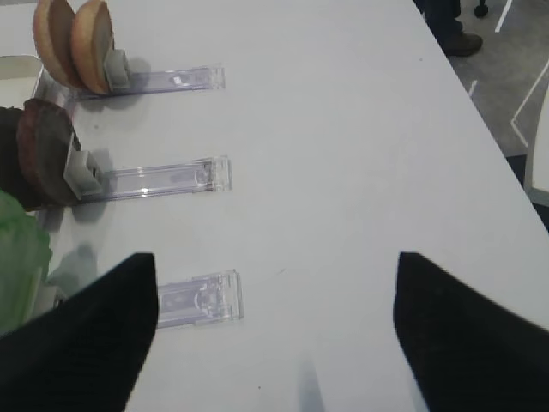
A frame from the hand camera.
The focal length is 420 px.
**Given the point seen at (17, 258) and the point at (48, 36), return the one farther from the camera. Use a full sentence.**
Between the point seen at (17, 258) and the point at (48, 36), the greater distance from the camera belongs to the point at (48, 36).

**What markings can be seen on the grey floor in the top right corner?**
There are thin white lines on the floor.

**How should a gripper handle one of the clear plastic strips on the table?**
Grip it gently and avoid bending it, since thin clear plastic may crack or scratch.

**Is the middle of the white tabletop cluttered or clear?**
Clear

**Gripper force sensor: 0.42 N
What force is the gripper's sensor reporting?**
The gripper's force sensor reports 0.42 N.

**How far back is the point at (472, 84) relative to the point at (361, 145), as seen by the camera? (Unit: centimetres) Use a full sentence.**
The depth offset of the point at (472, 84) relative to the point at (361, 145) is 121.3 cm.

